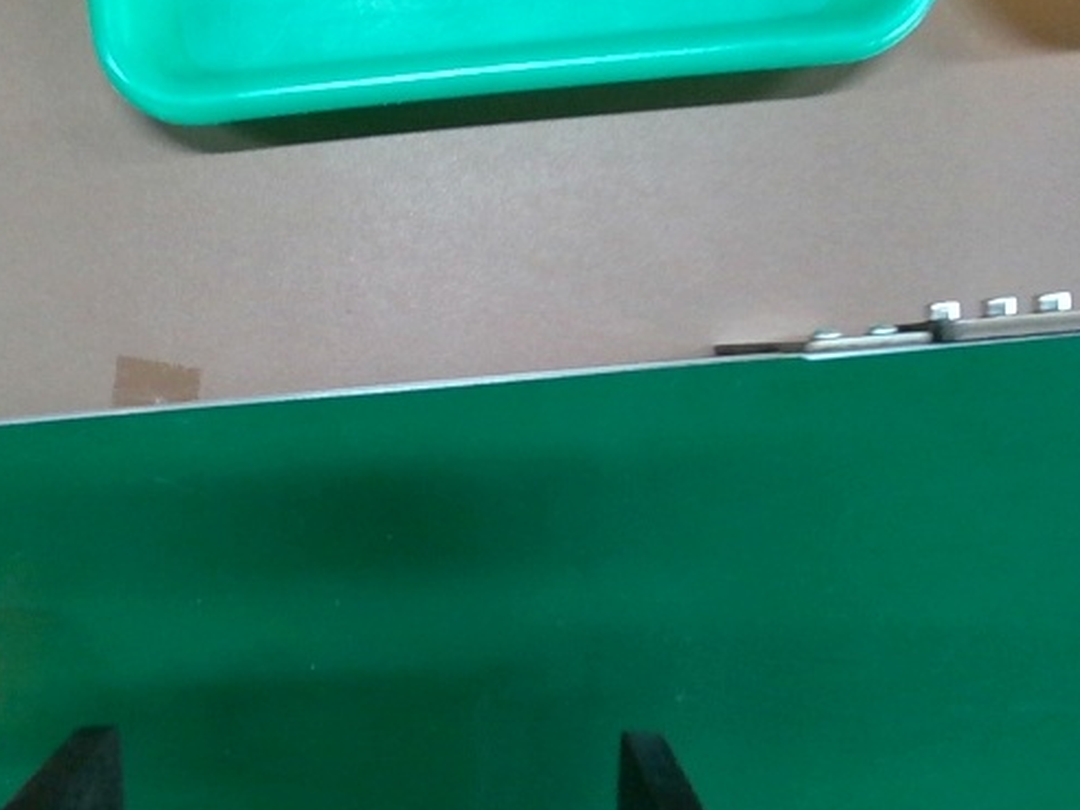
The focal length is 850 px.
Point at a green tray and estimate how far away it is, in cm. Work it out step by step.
Location: (225, 14)
Edges: (91, 18), (918, 18)
Apparent size = 918 − 91 = 827 px
Real size ≈ 24.5 cm
Distance = focal length × real size / apparent size = 850 × 24.5 / 827 = 25.2 cm
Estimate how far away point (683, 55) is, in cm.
25.0
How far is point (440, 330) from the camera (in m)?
0.285
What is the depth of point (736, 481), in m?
0.217
